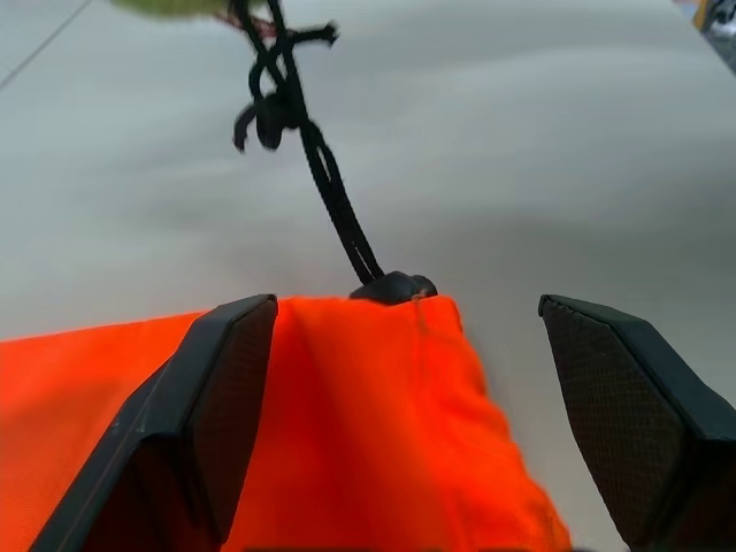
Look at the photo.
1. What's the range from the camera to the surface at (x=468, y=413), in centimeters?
About 10.6 cm from the camera.
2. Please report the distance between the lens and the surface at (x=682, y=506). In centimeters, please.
Its depth is about 6.2 cm.
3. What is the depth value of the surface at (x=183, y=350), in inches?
Roughly 2.8 in from the viewpoint.
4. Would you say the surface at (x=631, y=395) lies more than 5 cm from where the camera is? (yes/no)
Yes
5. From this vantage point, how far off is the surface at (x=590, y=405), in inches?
About 3.2 in from the camera.
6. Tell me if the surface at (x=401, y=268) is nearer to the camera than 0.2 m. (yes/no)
Yes
